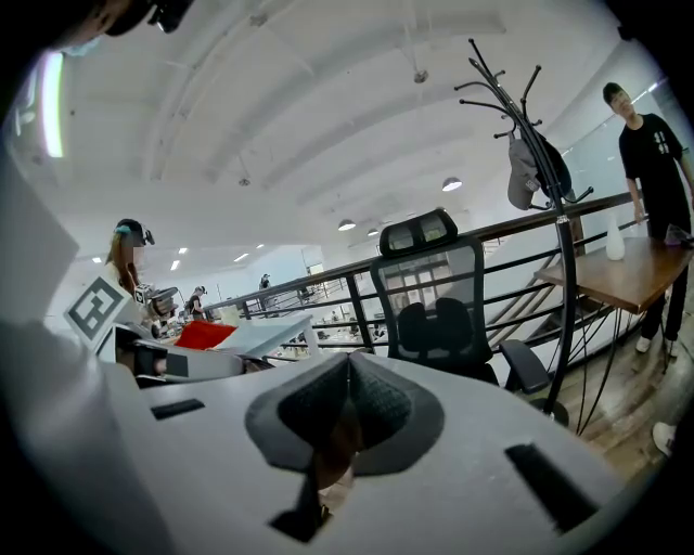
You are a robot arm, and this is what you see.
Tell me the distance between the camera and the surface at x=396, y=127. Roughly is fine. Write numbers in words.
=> Nine feet.
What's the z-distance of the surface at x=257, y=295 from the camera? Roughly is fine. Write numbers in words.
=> Five feet.
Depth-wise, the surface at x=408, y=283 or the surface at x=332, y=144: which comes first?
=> The surface at x=408, y=283.
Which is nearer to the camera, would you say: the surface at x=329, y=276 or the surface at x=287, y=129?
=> The surface at x=329, y=276.
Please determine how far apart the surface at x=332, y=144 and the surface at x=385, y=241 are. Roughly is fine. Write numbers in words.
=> Eleven feet.
